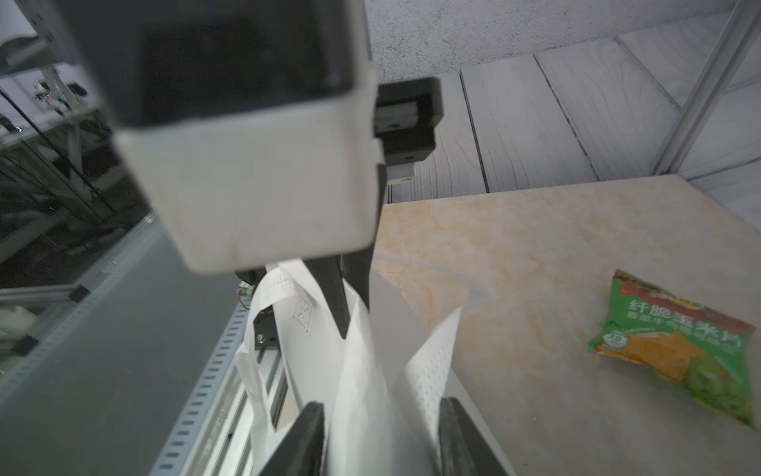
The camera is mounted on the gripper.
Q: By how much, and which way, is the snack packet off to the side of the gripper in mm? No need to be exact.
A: 305 right
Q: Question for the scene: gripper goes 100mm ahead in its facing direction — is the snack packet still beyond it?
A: yes
